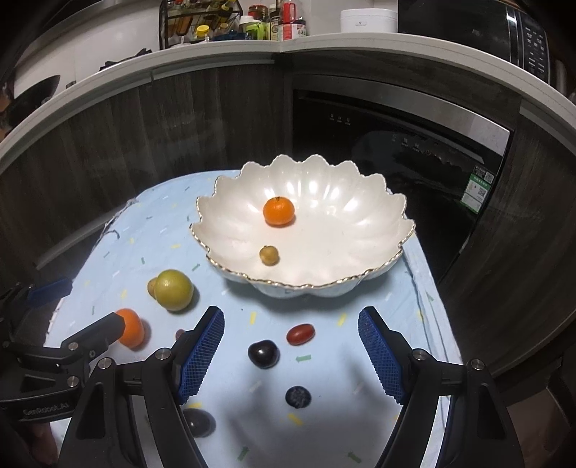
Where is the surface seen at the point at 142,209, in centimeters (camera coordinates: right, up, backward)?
(-30.4, 8.1, -38.2)

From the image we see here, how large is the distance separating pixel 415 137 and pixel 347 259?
29.6 cm

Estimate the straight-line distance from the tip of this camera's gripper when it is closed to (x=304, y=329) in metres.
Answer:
0.088

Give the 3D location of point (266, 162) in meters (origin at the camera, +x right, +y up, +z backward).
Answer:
(-0.079, 0.295, -0.722)

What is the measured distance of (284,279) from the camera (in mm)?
255

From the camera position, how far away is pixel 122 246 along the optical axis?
1.007 feet

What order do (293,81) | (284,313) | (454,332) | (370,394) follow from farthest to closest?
(293,81)
(454,332)
(284,313)
(370,394)

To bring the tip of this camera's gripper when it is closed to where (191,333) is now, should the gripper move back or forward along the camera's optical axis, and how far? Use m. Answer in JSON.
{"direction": "back", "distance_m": 0.045}

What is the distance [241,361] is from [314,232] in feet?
0.661

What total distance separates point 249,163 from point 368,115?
0.952ft

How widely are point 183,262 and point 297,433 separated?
0.833ft

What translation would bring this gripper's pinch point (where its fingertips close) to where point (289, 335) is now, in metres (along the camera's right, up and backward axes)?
(-0.001, -0.047, -0.075)

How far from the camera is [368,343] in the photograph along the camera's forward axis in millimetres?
92

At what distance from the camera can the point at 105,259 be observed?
0.926 ft

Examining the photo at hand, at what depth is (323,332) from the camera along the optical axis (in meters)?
0.215

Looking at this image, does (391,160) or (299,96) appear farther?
(299,96)

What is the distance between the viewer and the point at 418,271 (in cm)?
26.0

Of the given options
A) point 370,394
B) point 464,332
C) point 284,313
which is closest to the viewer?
point 370,394

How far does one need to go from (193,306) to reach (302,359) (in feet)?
0.453

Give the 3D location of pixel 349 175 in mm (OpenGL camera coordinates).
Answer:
(100, 123, -348)

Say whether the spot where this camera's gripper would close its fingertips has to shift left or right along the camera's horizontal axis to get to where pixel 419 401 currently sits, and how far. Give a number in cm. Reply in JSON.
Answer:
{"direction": "right", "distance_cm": 3.6}

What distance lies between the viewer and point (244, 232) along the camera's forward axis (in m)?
0.319

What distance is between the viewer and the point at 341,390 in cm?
16.9

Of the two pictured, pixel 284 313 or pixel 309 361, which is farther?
pixel 284 313

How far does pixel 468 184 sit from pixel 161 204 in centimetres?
59.2

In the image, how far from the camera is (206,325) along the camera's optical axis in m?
0.092

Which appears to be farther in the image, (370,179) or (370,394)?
(370,179)
